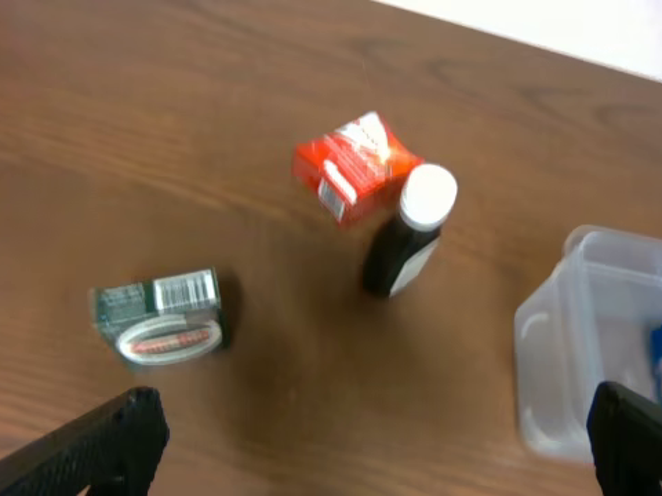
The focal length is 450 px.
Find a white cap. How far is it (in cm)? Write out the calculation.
Position in the image: (432, 185)
Opposite edges: (412, 227), (442, 168)
Apparent size = √((442 - 412)² + (227 - 168)²) = 66 px
Physical size ≈ 3.9 cm
Distance = focal length · physical size / apparent size = 450 · 3.9 / 66 = 26.6 cm
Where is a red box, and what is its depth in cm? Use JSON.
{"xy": [355, 164], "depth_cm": 35.7}
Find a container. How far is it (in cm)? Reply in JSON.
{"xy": [630, 281], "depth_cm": 31.9}
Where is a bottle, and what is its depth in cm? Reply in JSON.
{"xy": [407, 236], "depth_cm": 28.0}
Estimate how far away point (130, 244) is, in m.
0.324
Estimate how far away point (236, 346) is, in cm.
30.0
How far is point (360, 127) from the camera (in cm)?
37.8
